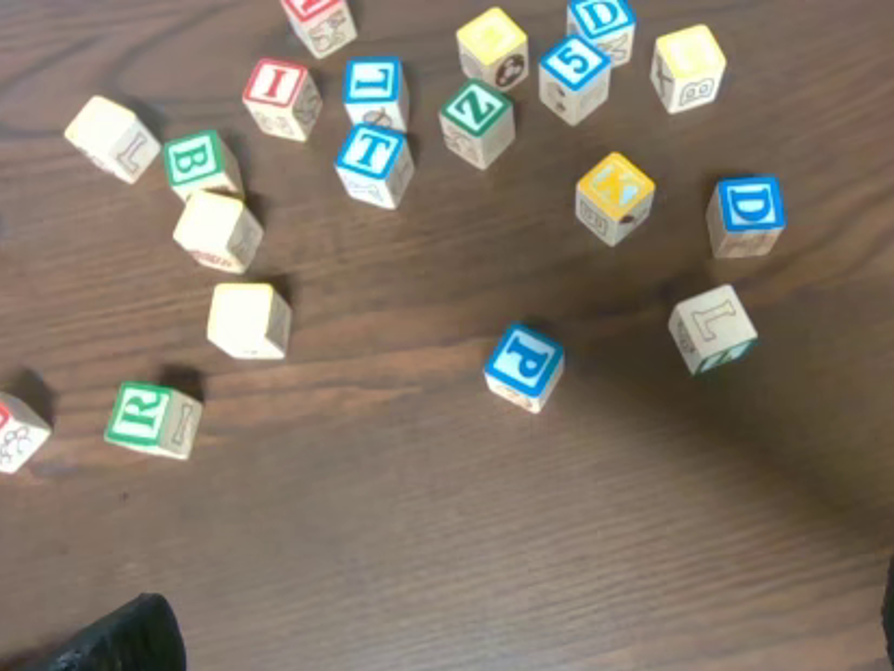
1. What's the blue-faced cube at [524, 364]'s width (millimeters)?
33 mm
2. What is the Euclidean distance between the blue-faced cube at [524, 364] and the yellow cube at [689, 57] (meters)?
0.201 m
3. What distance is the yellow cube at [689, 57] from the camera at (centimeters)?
38.7 cm
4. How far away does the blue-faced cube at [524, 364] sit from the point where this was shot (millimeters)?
337 mm
